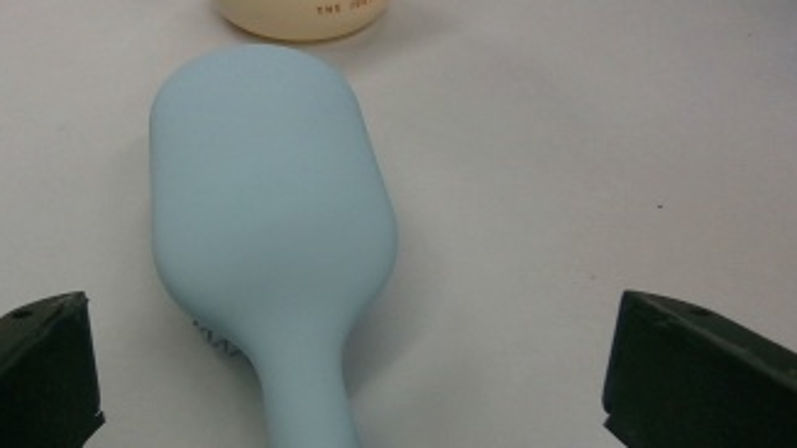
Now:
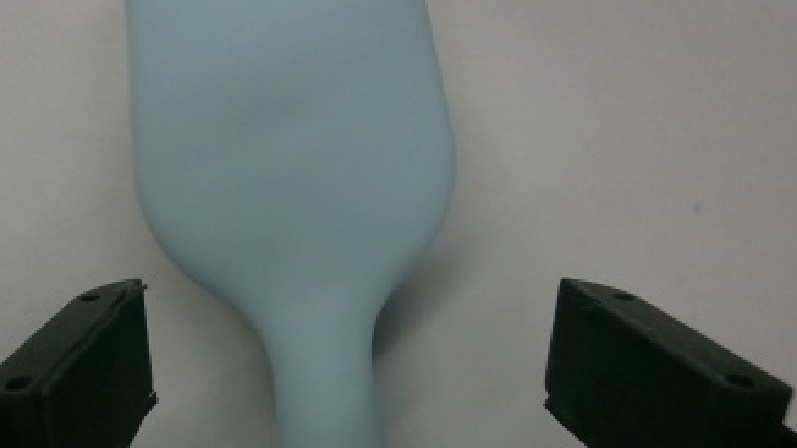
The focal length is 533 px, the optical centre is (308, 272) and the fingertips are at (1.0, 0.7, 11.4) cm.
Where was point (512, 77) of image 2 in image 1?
[439, 191]
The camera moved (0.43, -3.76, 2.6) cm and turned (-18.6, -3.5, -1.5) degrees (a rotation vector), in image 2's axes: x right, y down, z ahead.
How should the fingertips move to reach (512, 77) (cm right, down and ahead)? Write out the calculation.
Match in image 1: (439, 191)
Lens distortion: small
Without the rotation = (439, 191) rotated by (18.6, 3.5, 1.5) degrees = (496, -1)
Shift in y = -1 - 77 = -78 px
Pixels from centre = -1 - 272 = -273 px
Depth = (focal length * move down - pixels from centre * move ahead) / shift = (533 * (-3.76) - (-273) * 2.6) / (-78) = (-2004.08 - (-709.8)) / (-78) = -1294.28 / (-78) = 16.6 cm
Right of the camera = (x - centre x) * depth / focal length = (512 - 308) * 16.6 / 533 = 6.4 cm
Down from the camera = (y - centre y) * depth / focal length = (77 - 272) * 16.6 / 533 = -6.1 cm
From the fingertips = (right, down, depth) - fingertips = (6.4, -6.1, 16.6) - (1.0, 0.7, 11.4) = (5.4, -6.8, 5.2) cm
Would the fingertips close on that exact spot? no
